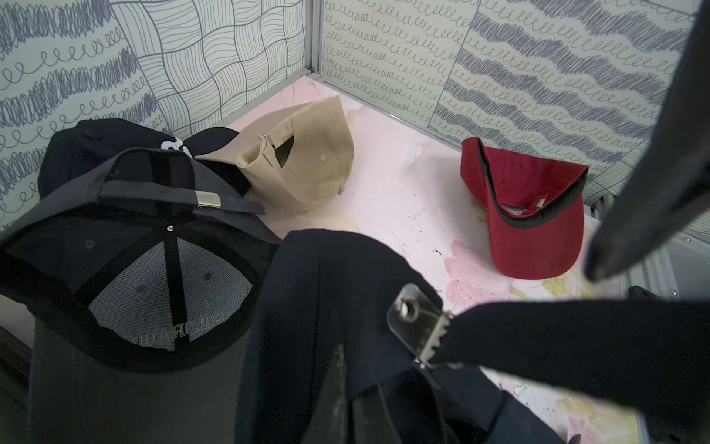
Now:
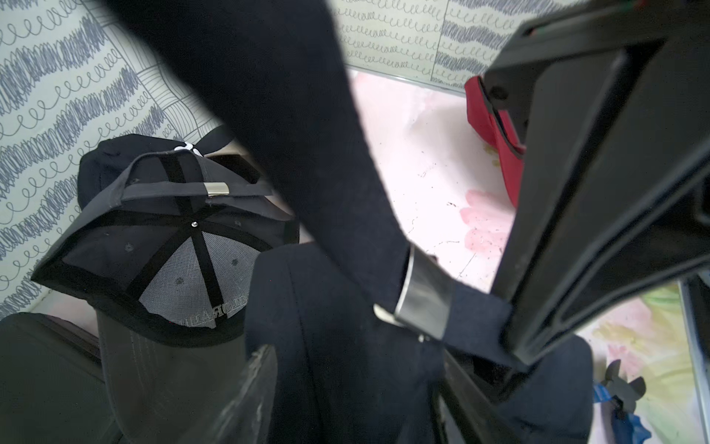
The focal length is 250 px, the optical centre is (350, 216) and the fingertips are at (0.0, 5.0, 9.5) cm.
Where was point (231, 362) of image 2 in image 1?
[186, 394]
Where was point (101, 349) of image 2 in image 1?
[32, 367]
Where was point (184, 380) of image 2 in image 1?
[127, 413]
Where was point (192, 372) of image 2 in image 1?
[139, 405]
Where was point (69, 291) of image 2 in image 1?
[7, 292]
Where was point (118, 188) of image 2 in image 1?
[97, 181]
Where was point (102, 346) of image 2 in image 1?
[34, 364]
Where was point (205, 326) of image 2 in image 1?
[161, 347]
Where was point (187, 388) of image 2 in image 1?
[129, 423]
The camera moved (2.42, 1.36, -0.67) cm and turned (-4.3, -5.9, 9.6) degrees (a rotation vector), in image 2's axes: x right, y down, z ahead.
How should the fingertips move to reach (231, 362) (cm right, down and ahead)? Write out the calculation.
In image 1: (186, 394)
Lens distortion: small, but non-square pixels can throw off triangulation
Depth by eye ≈ 25.6 cm
Right of the camera ≈ -12.2 cm
Down from the camera ≈ 14.1 cm
Offset = (right, down, depth) - fingertips = (-12.2, 14.1, 25.6) - (0.0, 5.0, 9.5) = (-12.2, 9.1, 16.1) cm
Would the fingertips close on that exact spot? no
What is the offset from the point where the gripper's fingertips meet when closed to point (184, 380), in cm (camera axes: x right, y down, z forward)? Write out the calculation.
In image 1: (127, 413)
Lens distortion: small, but non-square pixels can throw off triangulation
Depth by eye ≈ 23.1 cm
Right of the camera ≈ -15.4 cm
Down from the camera ≈ 14.3 cm
Offset = (right, down, depth) - fingertips = (-15.4, 14.3, 23.1) - (0.0, 5.0, 9.5) = (-15.4, 9.3, 13.6) cm
Would the fingertips close on that exact spot? no
